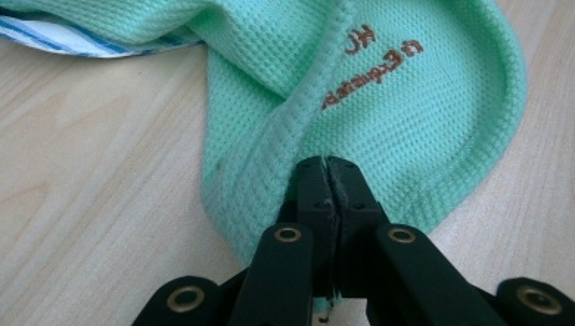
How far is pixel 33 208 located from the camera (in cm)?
11.1

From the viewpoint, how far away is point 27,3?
12.1cm

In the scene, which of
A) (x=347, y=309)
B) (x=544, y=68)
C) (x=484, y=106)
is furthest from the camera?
(x=544, y=68)

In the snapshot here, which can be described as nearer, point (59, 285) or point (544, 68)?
point (59, 285)

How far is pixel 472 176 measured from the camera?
10.8 cm

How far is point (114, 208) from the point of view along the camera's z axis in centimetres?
11.2

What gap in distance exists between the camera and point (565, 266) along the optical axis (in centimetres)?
10.8

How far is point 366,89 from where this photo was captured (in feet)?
0.36

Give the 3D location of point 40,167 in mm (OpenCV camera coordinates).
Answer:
(-88, 2, 116)

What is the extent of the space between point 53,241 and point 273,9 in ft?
0.35

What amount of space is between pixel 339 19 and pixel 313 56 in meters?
0.01

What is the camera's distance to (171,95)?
12.6 cm

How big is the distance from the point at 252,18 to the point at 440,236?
3.68 inches

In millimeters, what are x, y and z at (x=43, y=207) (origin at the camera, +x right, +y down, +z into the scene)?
(-84, 15, 111)

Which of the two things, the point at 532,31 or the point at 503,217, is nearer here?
the point at 503,217

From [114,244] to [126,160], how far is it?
30mm

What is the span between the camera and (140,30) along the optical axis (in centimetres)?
12.6

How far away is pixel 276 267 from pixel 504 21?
12.6 centimetres

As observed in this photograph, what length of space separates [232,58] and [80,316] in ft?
0.31

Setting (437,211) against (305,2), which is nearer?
(437,211)

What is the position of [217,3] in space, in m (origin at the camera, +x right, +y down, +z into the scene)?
(-0.022, -0.051, 0.102)

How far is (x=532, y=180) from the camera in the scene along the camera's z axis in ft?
0.39

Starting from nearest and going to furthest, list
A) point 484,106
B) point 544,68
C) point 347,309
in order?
point 347,309
point 484,106
point 544,68
